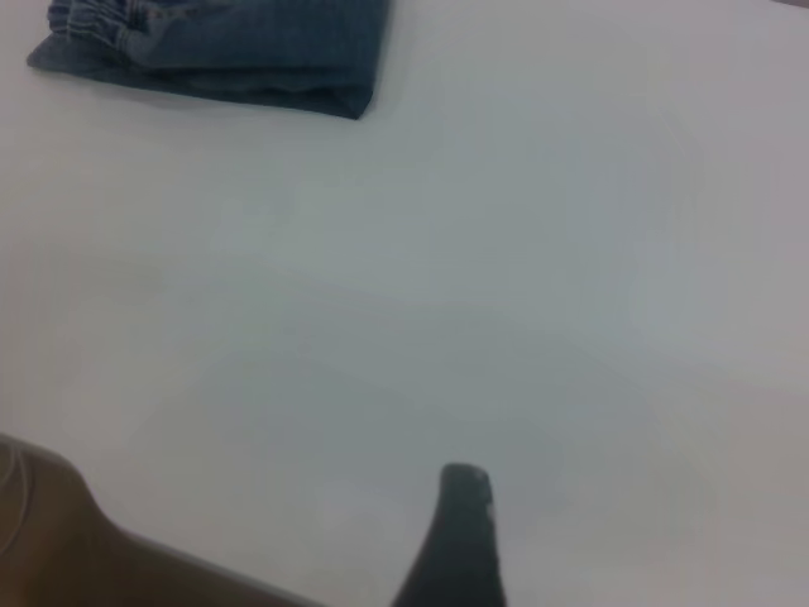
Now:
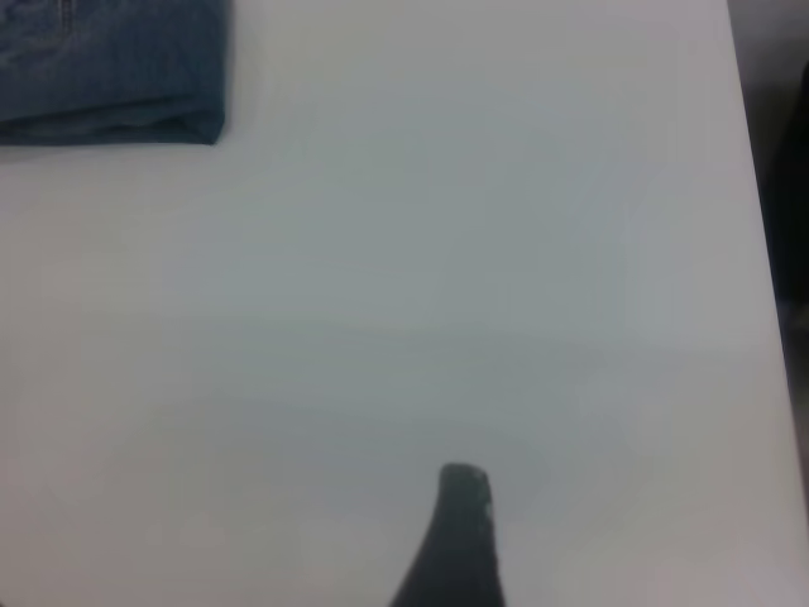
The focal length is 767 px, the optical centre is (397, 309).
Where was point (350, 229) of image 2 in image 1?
[476, 220]
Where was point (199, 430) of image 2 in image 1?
[301, 386]
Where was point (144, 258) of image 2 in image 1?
[277, 216]
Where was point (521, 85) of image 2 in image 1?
[673, 104]
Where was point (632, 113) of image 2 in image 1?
[786, 149]
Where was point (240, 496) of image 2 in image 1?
[330, 455]
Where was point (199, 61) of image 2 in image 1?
[358, 37]
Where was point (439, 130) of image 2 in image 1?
[581, 137]
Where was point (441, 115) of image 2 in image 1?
[586, 122]
